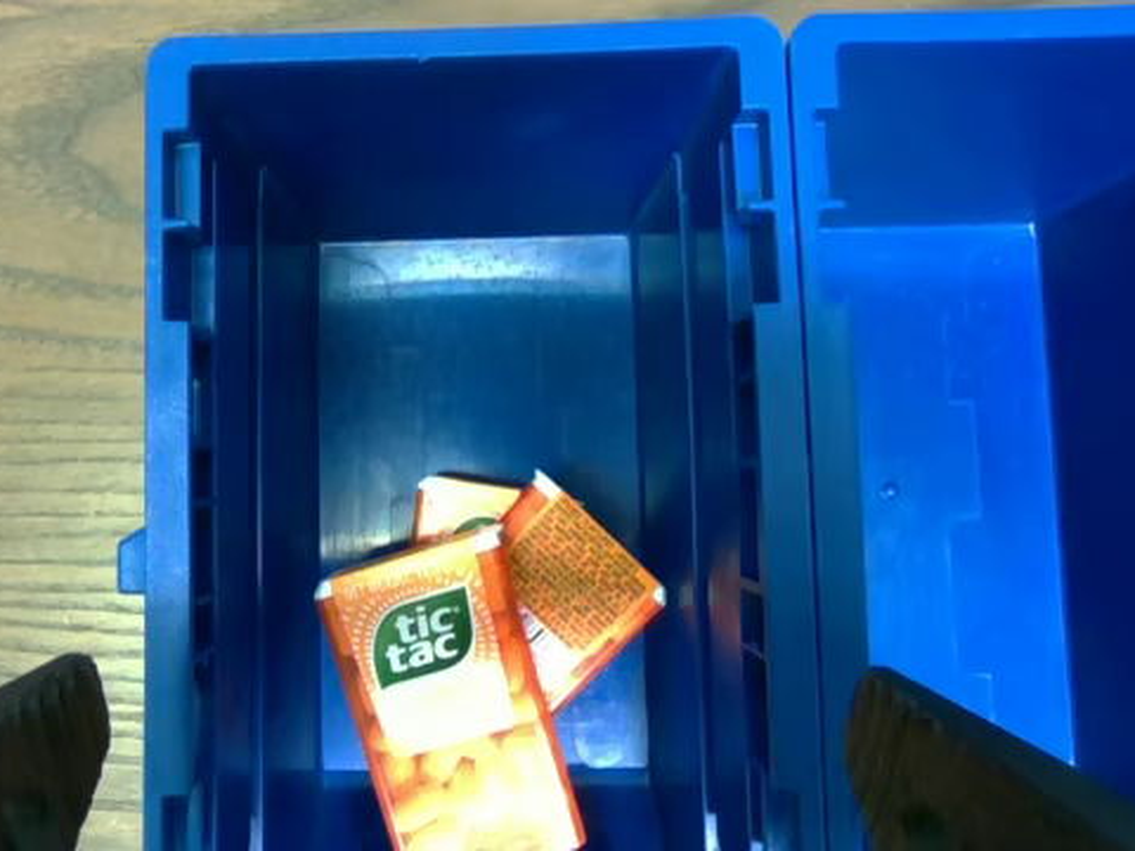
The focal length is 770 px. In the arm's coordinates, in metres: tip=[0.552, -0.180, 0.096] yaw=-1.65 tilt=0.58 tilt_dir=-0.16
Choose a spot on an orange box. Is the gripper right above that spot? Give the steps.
Orange box: pixel (419, 613)
Going straight down, the gripper lands at: (461, 644)
Gap right in the image ≈ -0.007 m
Gap up in the image ≈ 0.005 m
Image right, in the arm's axes = (cos(yaw), sin(yaw)) = (cos(-1.65), sin(-1.65)) = (-0.079, -0.997)
Image up, in the arm's axes = (-sin(yaw), cos(yaw)) = (0.997, -0.079)
Move = gap right × image right + gap up × image up = -0.007 × (-0.079, -0.997) + 0.005 × (0.997, -0.079) = (0.006, 0.007) m
New position = tip + move = (0.552, -0.180) + (0.006, 0.007) = (0.558, -0.173) m
Distance to move = √(0.006² + 0.007²) = 0.009 m
Lined up (within 0.02 m)? 0.009 < 0.02, so yes
